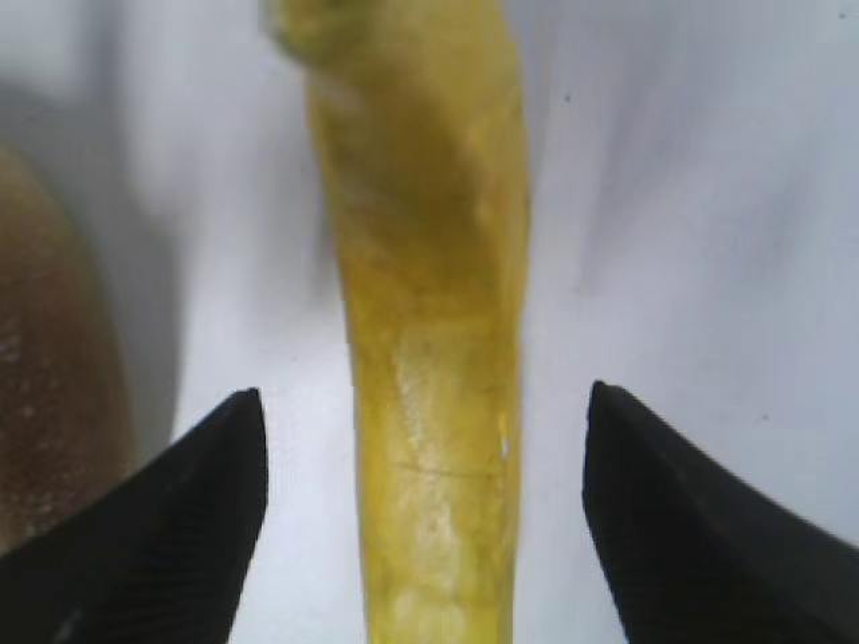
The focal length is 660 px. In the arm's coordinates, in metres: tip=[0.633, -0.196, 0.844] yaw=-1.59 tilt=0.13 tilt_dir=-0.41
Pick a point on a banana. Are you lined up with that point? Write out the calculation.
Banana: at (430, 336)
Where the gripper would land: (421, 398)
Gap right in the image ≈ 0.001 m
Gap up in the image ≈ 0.014 m
Image right, in the arm's axes = (cos(yaw), sin(yaw)) = (cos(-1.59), sin(-1.59)) = (-0.019, -1.000)
Image up, in the arm's axes = (-sin(yaw), cos(yaw)) = (1.000, -0.019)
Move = gap right · image right + gap up · image up = 0.001 · (-0.019, -1.000) + 0.014 · (1.000, -0.019) = (0.014, -0.001) m
Target = tip + move = (0.633, -0.196) + (0.014, -0.001) = (0.647, -0.197) m
Length of the move = √(0.014² + (-0.001)²) = 0.014 m
Lined up (within 0.02 m)? 0.014 < 0.02, so yes
